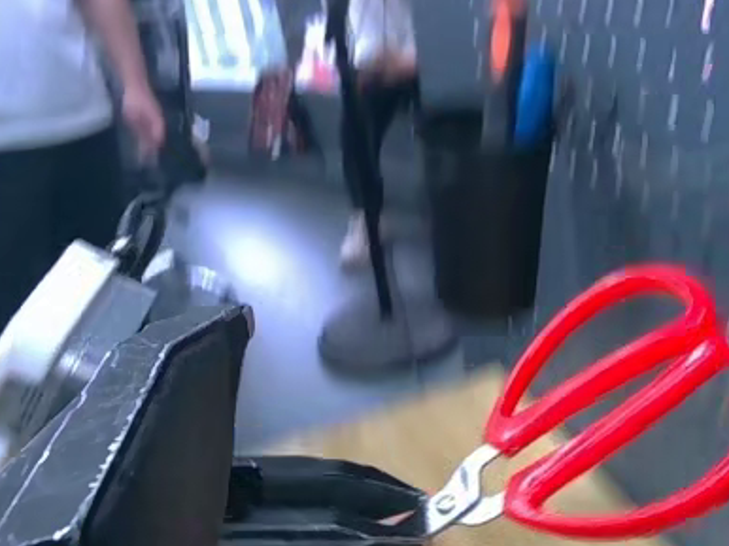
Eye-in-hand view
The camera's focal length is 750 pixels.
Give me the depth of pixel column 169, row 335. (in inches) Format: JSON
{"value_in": 3.5}
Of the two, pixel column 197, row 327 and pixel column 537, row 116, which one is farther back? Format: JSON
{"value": "pixel column 537, row 116"}
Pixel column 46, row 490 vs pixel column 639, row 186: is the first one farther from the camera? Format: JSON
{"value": false}
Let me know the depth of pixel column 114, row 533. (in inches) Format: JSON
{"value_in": 2.6}
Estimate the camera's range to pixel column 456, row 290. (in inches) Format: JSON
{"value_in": 16.3}
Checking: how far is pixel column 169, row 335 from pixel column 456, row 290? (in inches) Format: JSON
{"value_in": 13.1}
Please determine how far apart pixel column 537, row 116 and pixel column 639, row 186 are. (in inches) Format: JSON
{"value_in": 2.5}
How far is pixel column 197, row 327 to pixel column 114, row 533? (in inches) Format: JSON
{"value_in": 1.2}
